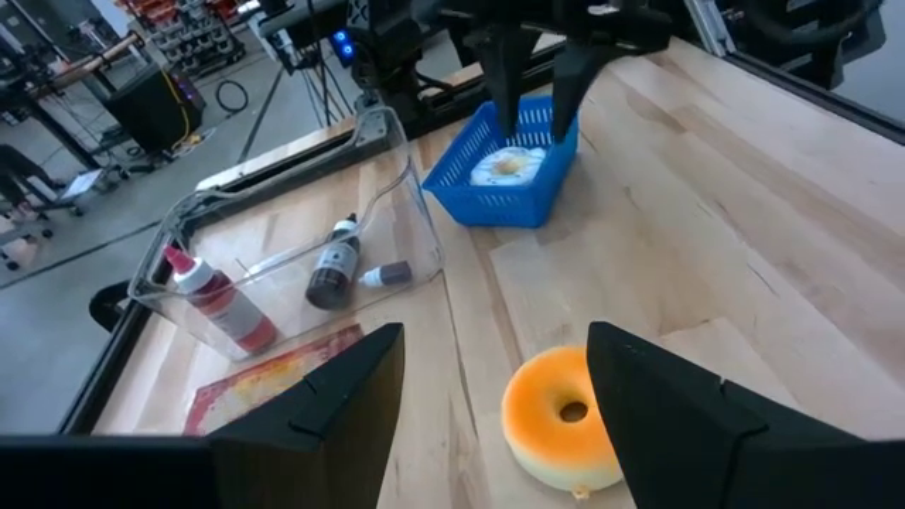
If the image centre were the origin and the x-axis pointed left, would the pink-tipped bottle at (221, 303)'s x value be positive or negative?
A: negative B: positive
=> B: positive
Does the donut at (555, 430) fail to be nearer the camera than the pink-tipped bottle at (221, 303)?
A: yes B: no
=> B: no
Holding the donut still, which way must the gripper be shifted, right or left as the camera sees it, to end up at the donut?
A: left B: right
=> B: right
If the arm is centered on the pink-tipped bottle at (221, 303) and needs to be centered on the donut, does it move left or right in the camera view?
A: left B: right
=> B: right
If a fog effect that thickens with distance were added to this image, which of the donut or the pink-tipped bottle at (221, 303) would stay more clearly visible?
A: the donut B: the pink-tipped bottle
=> A: the donut
